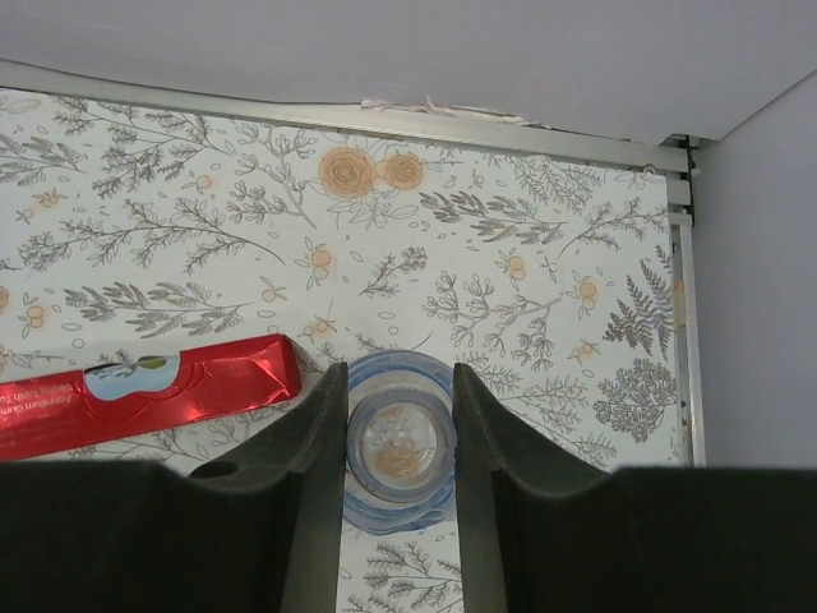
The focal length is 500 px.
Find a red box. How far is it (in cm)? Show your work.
Pixel: (60, 411)
Endpoints: (140, 361), (152, 429)
Span in pixels = √((152 − 140)² + (429 − 361)²) = 69 px
Physical span ≈ 3.6 cm
Distance = focal length × physical span / span in pixels = 500 × 3.6 / 69 = 26.1 cm
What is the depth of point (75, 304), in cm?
30.9
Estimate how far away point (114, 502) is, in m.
0.033
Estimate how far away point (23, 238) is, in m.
0.310
